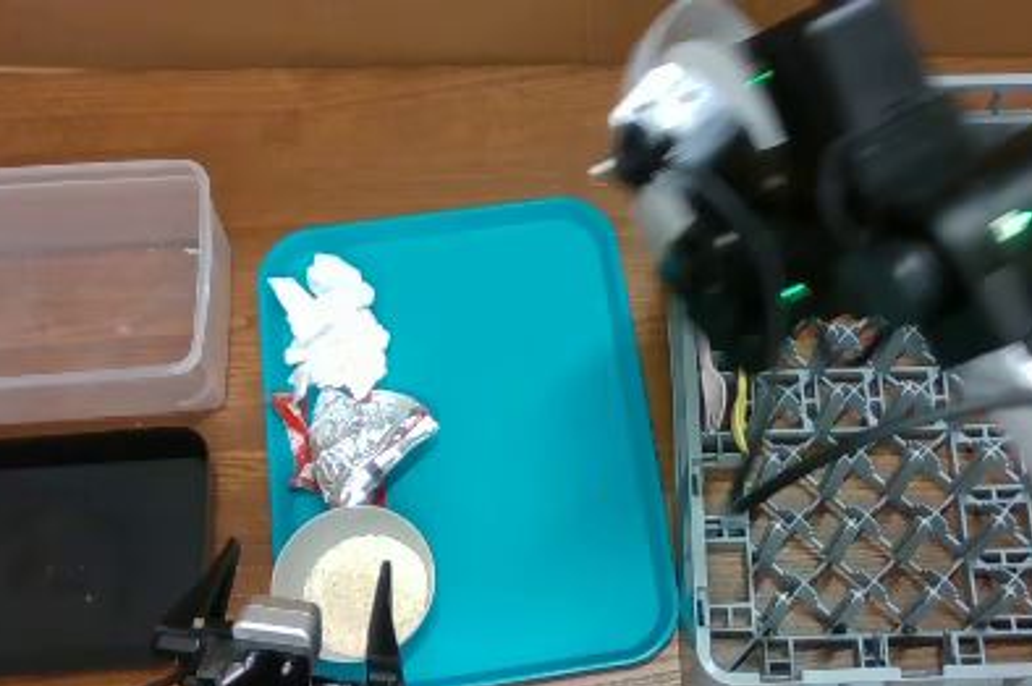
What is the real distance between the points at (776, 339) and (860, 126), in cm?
14.8
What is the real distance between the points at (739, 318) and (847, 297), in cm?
7.4
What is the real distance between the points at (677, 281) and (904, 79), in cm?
14.2
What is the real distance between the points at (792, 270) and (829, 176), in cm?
5.2
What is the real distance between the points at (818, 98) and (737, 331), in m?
0.13
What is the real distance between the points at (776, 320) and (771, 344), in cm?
1.2
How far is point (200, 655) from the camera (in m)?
0.69
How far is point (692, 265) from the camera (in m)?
0.55
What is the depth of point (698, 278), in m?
0.55
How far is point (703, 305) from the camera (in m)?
0.55
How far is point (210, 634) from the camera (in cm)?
74.6
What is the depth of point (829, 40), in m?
0.43
